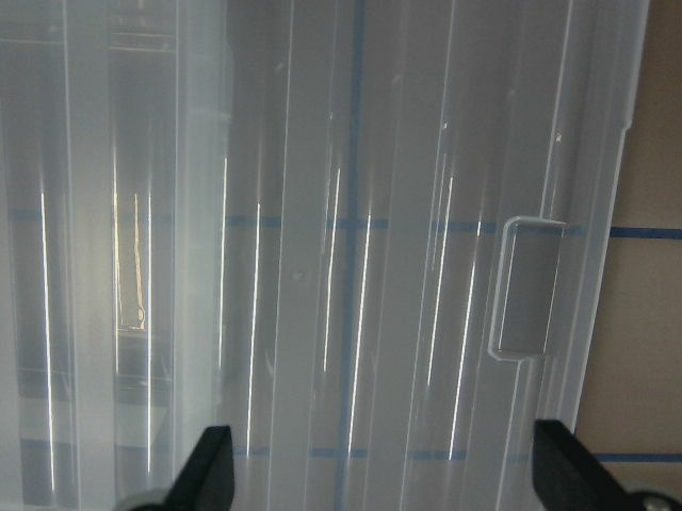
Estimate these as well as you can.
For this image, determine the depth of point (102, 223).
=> Approximately 0.426 m.
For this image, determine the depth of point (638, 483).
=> Approximately 0.525 m.
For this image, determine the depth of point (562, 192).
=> Approximately 0.466 m.
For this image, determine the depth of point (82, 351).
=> Approximately 0.450 m.
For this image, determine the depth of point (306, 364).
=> Approximately 0.496 m.
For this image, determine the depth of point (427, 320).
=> Approximately 0.489 m.
